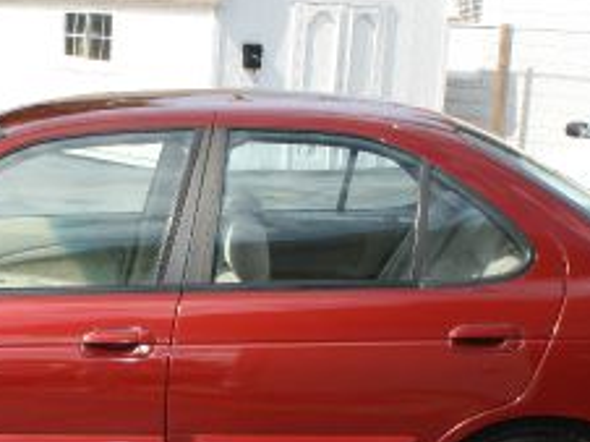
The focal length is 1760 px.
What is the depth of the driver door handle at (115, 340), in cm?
510.9
